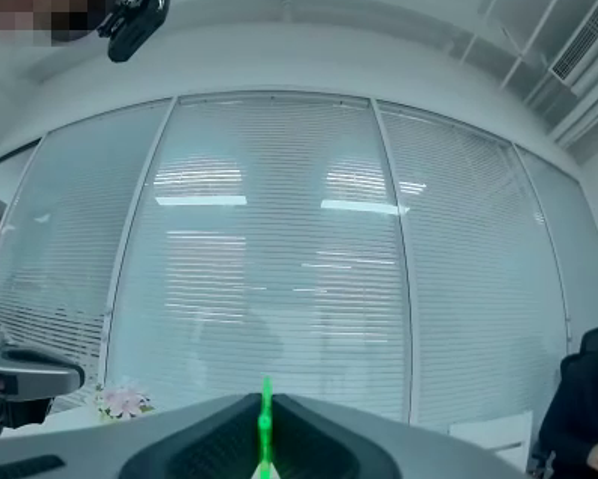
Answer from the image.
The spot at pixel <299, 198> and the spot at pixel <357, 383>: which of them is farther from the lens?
Measured from the camera, the farther of the spot at pixel <299, 198> and the spot at pixel <357, 383> is the spot at pixel <299, 198>.

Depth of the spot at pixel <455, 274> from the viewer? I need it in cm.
Relative to the camera, the spot at pixel <455, 274> sits at a depth of 83.9 centimetres.

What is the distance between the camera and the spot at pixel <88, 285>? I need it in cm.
The distance from the camera to the spot at pixel <88, 285> is 64.7 centimetres.

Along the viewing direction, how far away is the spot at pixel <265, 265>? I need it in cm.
The range from the camera to the spot at pixel <265, 265> is 77.2 centimetres.

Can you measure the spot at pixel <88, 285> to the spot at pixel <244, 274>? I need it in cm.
In the real scene, the spot at pixel <88, 285> and the spot at pixel <244, 274> are separated by 63.9 centimetres, point to point.

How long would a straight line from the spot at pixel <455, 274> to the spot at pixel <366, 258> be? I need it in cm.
Measured point to point, the spot at pixel <455, 274> and the spot at pixel <366, 258> are 38.9 centimetres apart.

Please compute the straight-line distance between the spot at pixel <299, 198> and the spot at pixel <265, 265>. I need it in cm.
The vector from the spot at pixel <299, 198> to the spot at pixel <265, 265> has a length of 30.5 centimetres.

